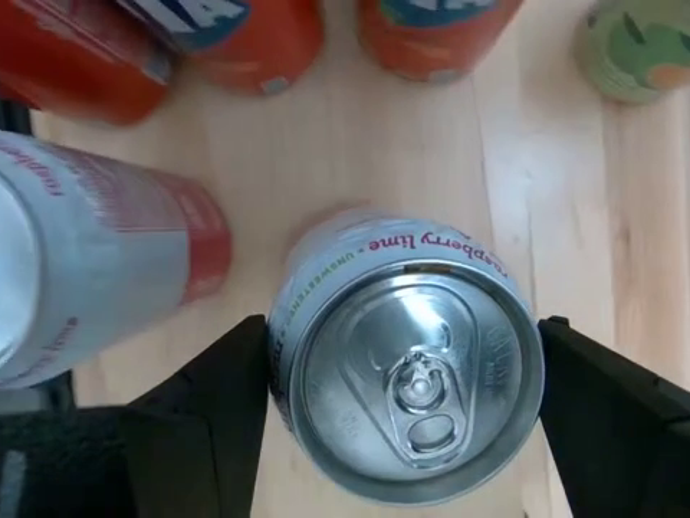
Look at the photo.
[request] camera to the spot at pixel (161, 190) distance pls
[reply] 0.166 metres
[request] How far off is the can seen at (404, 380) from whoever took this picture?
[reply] 0.092 metres
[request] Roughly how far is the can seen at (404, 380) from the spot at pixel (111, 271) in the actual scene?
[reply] 0.081 metres
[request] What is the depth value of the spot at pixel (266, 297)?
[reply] 0.226 metres
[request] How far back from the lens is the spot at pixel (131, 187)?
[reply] 0.144 metres
